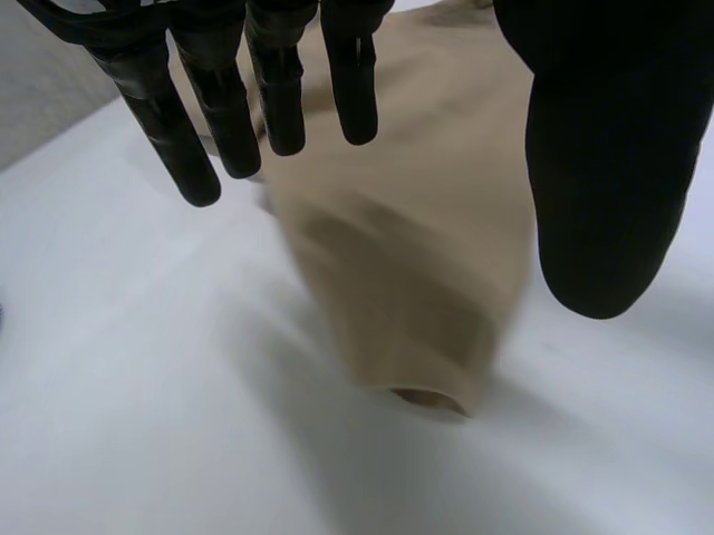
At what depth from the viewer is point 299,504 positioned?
0.18 metres

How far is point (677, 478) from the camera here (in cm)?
15.4

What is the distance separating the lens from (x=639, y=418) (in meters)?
0.17

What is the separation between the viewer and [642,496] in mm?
154

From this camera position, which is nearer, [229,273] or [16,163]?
[229,273]

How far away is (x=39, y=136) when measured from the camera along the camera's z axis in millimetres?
665

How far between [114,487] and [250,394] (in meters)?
0.08

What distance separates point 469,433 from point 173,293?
20.8cm

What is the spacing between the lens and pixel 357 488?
0.600ft

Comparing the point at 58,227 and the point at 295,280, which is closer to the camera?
the point at 295,280

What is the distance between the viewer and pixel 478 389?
189 millimetres

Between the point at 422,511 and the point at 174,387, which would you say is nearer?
the point at 422,511

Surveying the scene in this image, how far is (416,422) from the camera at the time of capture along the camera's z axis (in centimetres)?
19.3

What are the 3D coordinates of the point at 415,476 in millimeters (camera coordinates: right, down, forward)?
(24, 85, 179)

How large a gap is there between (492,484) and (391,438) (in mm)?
45

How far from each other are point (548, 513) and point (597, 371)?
61mm

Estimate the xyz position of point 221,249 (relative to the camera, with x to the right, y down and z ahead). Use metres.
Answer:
(-0.097, -0.016, 0.311)

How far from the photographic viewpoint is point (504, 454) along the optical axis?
6.88 inches

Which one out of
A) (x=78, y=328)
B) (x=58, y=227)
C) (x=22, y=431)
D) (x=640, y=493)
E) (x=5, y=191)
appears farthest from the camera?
(x=5, y=191)

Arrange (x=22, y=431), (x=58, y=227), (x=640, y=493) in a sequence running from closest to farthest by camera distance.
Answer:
(x=640, y=493) → (x=22, y=431) → (x=58, y=227)

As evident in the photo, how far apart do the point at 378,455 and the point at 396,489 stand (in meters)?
0.02

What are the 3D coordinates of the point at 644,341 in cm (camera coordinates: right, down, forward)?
(12.3, 3.0, 18.6)

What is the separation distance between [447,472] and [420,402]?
32 millimetres
